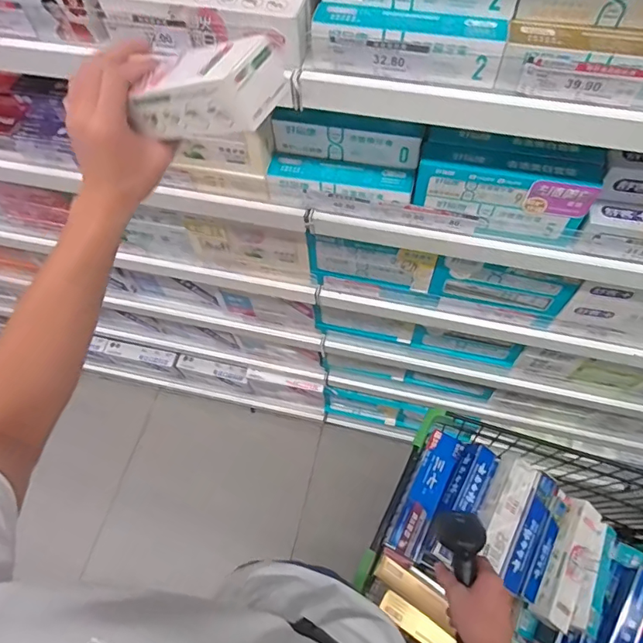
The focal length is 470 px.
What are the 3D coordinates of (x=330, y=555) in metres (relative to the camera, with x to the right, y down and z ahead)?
(0.028, 0.712, 1.432)

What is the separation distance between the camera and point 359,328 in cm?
103.5

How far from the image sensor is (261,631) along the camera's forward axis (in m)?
0.354

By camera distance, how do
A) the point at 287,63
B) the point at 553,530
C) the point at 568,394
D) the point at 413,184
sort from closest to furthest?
the point at 287,63
the point at 413,184
the point at 553,530
the point at 568,394

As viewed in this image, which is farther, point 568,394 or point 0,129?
point 568,394

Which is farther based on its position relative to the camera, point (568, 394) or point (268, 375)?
point (268, 375)

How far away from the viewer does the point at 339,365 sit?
4.029ft

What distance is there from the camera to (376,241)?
2.432 ft

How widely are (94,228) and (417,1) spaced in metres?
0.383

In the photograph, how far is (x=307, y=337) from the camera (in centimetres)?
109.4

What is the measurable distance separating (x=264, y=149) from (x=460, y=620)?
2.104ft

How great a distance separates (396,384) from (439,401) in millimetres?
123

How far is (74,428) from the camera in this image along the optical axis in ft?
4.838

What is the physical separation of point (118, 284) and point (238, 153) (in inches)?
23.40

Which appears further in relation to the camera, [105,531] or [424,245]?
[105,531]

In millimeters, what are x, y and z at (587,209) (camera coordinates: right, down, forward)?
(338, -142, 592)

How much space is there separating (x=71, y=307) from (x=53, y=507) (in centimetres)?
127.9

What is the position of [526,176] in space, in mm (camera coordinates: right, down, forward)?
(256, -181, 582)

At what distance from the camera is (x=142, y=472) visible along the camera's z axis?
1519 millimetres

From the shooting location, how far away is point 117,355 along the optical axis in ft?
4.767

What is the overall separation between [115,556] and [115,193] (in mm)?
1361

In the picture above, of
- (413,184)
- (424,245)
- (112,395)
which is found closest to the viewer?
(413,184)

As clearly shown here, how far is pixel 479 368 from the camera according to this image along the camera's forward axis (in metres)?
1.046
